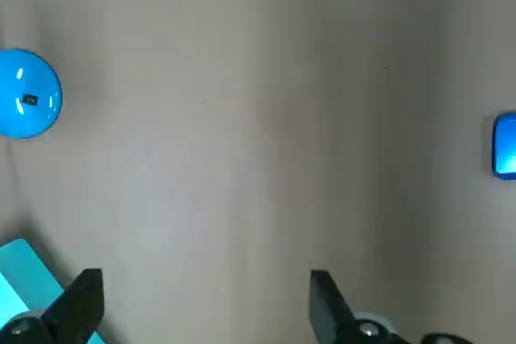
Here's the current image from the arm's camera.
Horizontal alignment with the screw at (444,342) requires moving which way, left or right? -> right
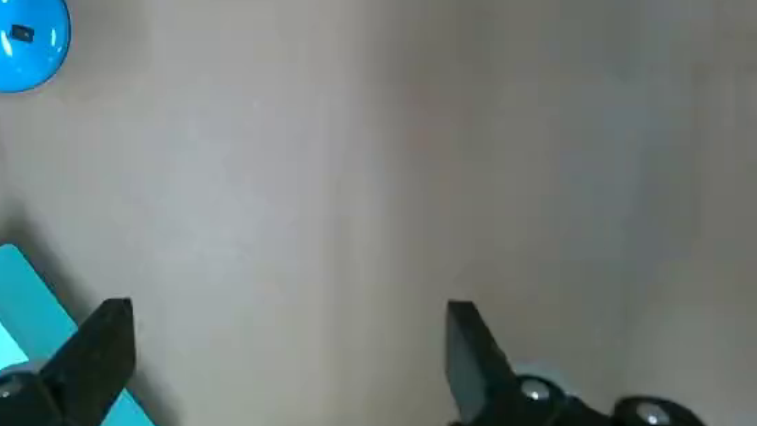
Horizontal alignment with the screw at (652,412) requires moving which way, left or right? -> right
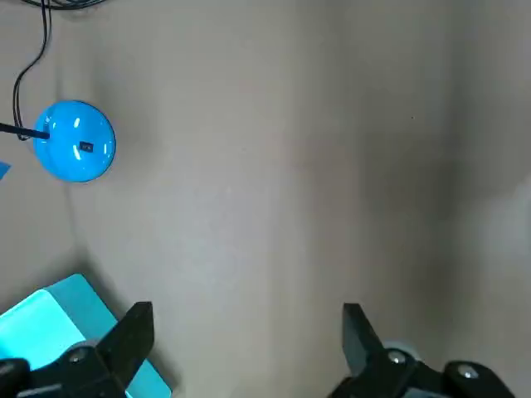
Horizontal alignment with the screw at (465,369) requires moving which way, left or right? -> right
